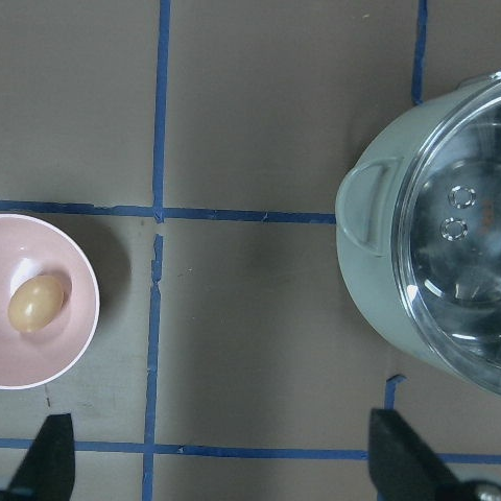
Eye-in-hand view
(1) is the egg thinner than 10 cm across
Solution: yes
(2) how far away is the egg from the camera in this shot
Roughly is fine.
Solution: about 44 cm
